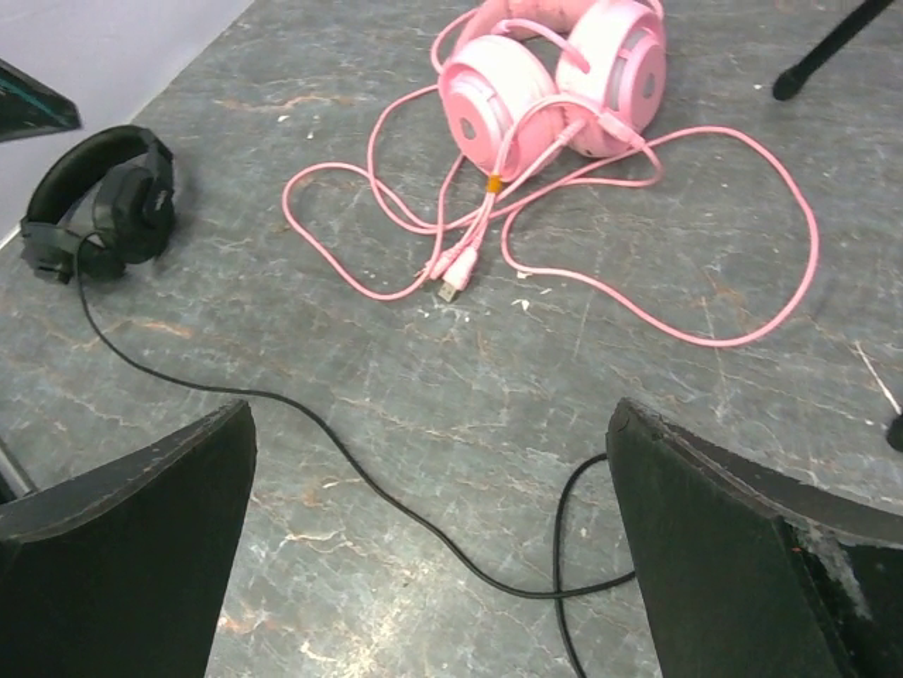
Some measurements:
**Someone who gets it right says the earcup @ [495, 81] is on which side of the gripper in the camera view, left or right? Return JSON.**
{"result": "right"}

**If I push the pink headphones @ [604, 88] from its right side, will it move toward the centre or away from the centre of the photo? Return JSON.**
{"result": "toward the centre"}

